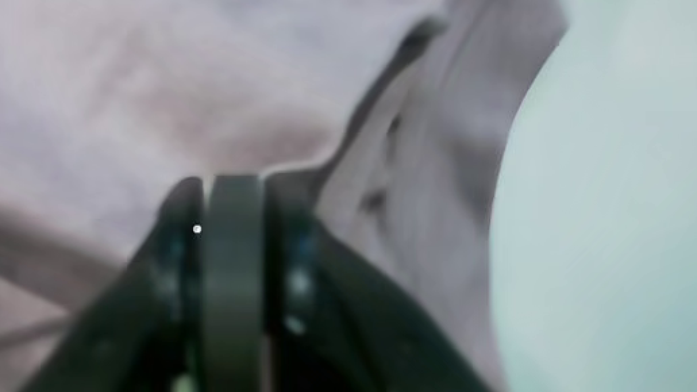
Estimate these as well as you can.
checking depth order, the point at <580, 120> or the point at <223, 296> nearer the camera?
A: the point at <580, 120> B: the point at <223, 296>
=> B
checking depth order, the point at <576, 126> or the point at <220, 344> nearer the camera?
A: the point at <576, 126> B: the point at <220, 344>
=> B
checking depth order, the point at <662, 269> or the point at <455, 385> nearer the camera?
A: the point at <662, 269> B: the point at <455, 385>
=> B
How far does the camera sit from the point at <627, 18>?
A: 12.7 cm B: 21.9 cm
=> B
